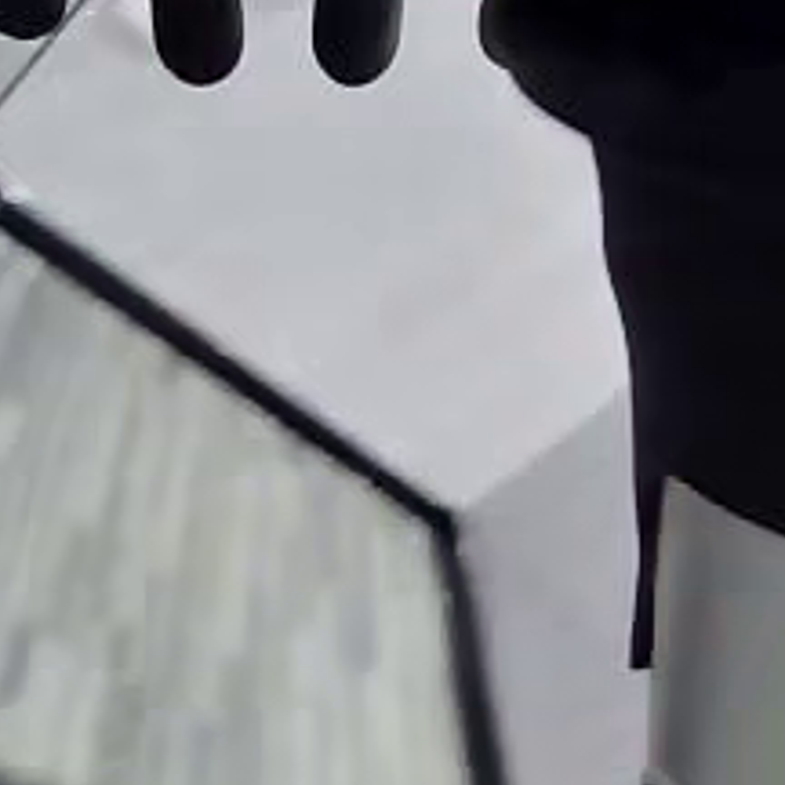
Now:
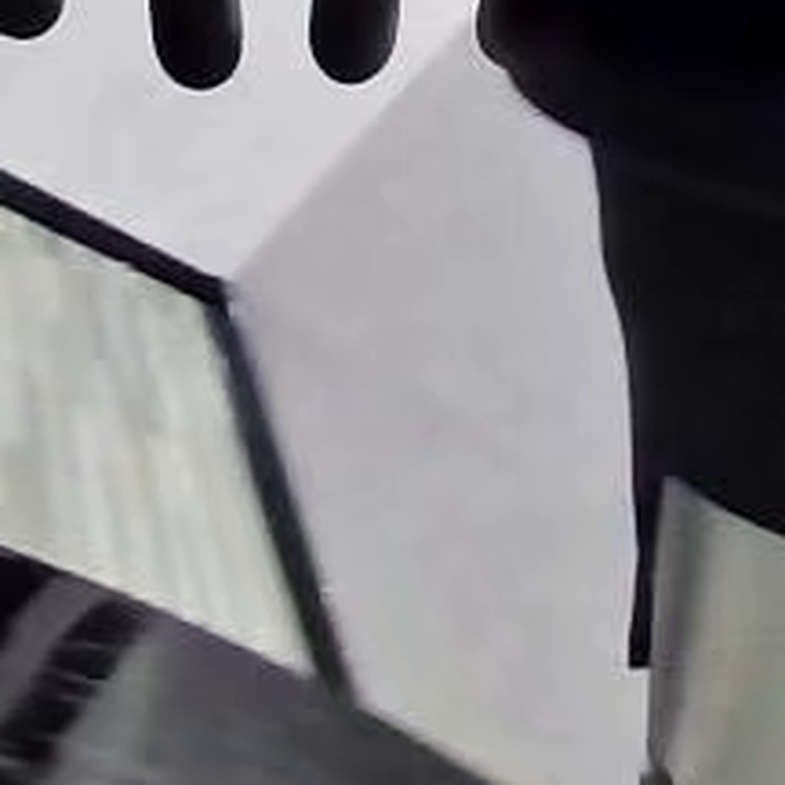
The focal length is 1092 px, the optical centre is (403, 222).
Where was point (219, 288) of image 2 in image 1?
[451, 519]
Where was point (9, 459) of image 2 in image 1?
[229, 675]
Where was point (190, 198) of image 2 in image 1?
[430, 420]
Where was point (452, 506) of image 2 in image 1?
out of view
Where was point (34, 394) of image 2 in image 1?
[262, 609]
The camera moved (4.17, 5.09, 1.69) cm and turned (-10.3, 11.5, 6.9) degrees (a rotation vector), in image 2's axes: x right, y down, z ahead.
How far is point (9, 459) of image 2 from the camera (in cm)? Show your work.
Match in image 1: (229, 675)
Lens distortion: small
With the camera's turn undone = (229, 675) rotated by (10.3, -11.5, -6.9) degrees = (56, 504)
Shift in x = 56 − 9 = 47 px
Pixels from centre = 56 − 403 = -347 px
Depth = (focal length × move right − pixels from centre × move ahead) ÷ shift = (1092 × 4.17 − (-347) × 1.69) ÷ 47 = (4553.64 − (-586.43)) ÷ 47 = 5140.07 ÷ 47 = 109.4 cm
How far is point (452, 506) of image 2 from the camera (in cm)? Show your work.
Match in image 1: out of view, so can't triangulate
Estimated depth ≈ 120.2 cm
